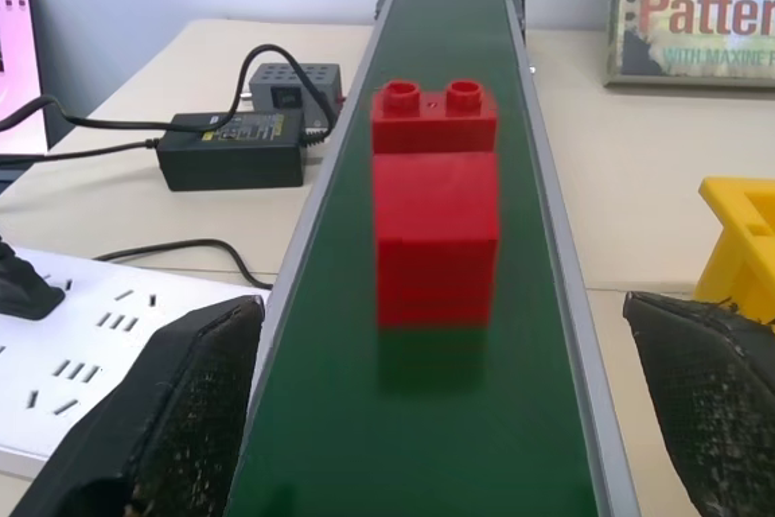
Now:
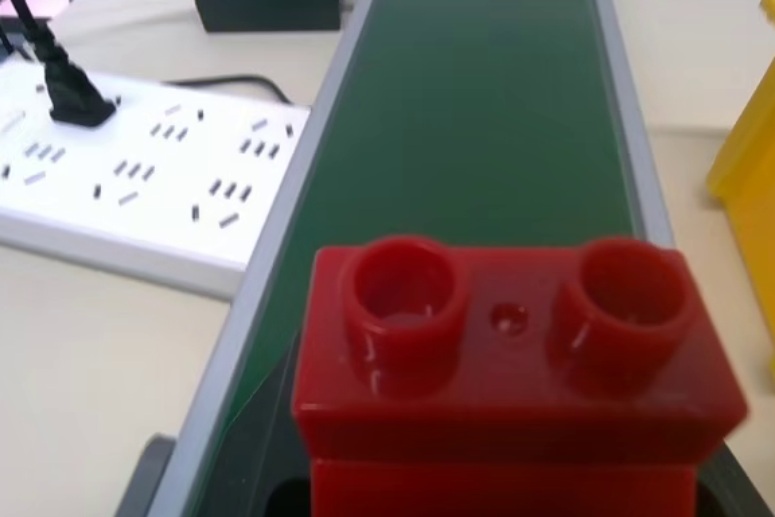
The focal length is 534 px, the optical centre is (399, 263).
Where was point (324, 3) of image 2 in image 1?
[287, 162]
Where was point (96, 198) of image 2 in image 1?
[30, 408]
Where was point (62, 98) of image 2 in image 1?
[6, 292]
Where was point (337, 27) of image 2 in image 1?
[301, 184]
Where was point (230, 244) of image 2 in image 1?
hidden
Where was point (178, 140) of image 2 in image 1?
[126, 333]
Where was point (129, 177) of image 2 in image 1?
[70, 380]
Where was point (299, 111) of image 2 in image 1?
[252, 294]
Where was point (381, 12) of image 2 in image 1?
[330, 205]
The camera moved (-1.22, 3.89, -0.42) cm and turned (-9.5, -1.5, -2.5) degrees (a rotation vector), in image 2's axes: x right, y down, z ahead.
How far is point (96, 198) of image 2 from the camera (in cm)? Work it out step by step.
Match in image 1: (30, 408)
Lens distortion: small
Without the rotation = (30, 408) rotated by (9.5, 1.5, 2.5) degrees = (56, 300)
Disparity in y = 300 − 198 = 102 px
Pixels from centre = 300 − 263 = 37 px
Depth = (focal length × move down − pixels from centre × move ahead) / disparity = (534 × 3.89 − 37 × (-0.42)) / 102 = (2077.26 − (-15.54)) / 102 = 2092.8 / 102 = 20.5 cm
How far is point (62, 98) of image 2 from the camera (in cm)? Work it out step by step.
Match in image 1: (6, 292)
Lens distortion: small
Without the rotation = (6, 292) rotated by (9.5, 1.5, 2.5) degrees = (25, 187)
Disparity in y = 187 − 98 = 89 px
Pixels from centre = 187 − 263 = -76 px
Depth = (focal length × move down − pixels from centre × move ahead) / disparity = (534 × 3.89 − (-76) × (-0.42)) / 89 = (2077.26 − 31.92) / 89 = 2045.34 / 89 = 23.0 cm
